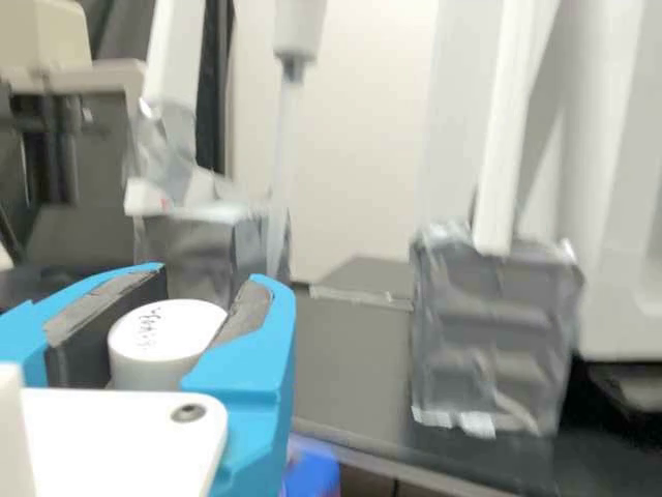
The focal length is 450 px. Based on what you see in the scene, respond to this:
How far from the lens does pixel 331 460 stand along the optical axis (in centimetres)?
26.3

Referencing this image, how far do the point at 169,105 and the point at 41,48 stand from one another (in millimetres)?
150

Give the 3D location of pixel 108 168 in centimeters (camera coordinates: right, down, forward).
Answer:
(-60.5, -21.3, 121.3)

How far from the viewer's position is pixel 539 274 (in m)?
0.266

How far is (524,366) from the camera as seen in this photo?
0.277m

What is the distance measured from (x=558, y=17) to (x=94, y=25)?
4.159ft

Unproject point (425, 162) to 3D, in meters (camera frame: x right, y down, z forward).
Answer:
(0.117, -0.112, 0.586)

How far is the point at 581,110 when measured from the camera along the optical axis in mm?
304

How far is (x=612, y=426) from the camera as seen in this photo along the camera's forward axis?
0.947 feet

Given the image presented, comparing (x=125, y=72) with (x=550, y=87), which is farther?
(x=125, y=72)

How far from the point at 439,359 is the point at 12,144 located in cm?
110.6

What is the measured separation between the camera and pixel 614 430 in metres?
0.285

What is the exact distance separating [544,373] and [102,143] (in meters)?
1.218

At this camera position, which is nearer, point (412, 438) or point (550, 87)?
point (412, 438)

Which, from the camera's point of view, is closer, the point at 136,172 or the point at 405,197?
the point at 136,172

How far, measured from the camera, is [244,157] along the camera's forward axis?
4.270 feet

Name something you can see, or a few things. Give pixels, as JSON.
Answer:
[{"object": "round white cap", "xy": [168, 329]}]

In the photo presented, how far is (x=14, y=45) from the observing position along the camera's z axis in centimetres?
41.4
